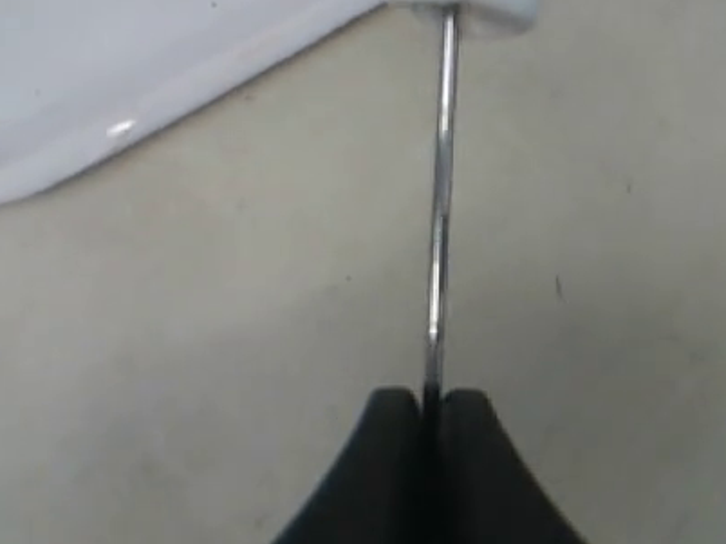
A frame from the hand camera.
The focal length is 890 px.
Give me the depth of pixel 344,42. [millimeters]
210 millimeters
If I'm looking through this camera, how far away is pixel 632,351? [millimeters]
223 millimeters
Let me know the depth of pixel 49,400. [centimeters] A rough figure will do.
17 centimeters
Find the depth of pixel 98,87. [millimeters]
184 millimeters
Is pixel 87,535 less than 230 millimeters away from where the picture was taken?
yes
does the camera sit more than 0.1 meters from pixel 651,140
yes
